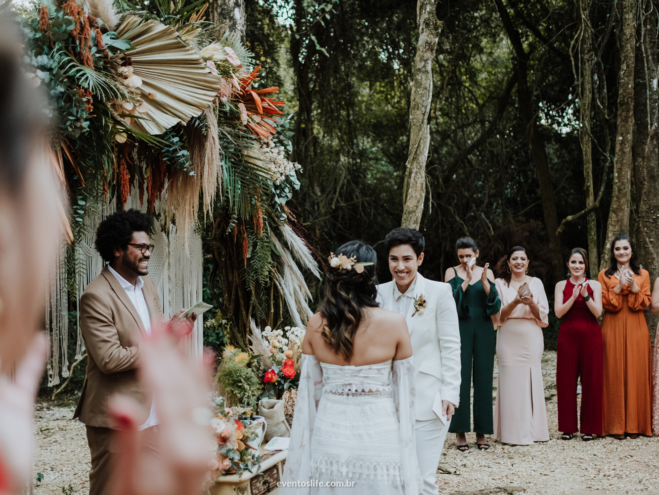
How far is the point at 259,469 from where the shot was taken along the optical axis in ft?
11.1

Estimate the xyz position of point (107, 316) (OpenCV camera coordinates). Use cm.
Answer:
(-111, 34, 289)

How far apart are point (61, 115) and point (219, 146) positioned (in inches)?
53.5

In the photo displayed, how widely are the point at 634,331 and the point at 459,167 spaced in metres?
5.01

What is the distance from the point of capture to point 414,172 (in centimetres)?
487

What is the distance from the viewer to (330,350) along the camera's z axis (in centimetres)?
296

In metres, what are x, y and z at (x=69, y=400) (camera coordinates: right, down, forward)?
(-3.93, 2.32, 8.73)

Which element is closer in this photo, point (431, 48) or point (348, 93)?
point (431, 48)

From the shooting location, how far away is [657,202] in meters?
7.22

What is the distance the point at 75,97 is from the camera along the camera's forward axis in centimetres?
290

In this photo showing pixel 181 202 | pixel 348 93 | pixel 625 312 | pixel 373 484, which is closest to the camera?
pixel 373 484

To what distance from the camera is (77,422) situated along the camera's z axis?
24.3ft

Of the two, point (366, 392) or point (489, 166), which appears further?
point (489, 166)

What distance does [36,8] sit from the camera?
294 centimetres

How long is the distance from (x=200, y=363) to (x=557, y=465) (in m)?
5.66

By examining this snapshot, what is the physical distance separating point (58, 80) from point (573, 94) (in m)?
8.95

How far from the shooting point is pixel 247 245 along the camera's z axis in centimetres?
449

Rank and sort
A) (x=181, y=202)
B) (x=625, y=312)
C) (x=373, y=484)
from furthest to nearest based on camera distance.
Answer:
(x=625, y=312) → (x=181, y=202) → (x=373, y=484)

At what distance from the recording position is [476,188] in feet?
35.1

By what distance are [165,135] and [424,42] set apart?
2.45 metres

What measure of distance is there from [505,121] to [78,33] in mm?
9175

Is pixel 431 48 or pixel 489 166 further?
pixel 489 166

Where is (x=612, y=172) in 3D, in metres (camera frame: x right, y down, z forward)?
(4.70, -1.24, 9.78)
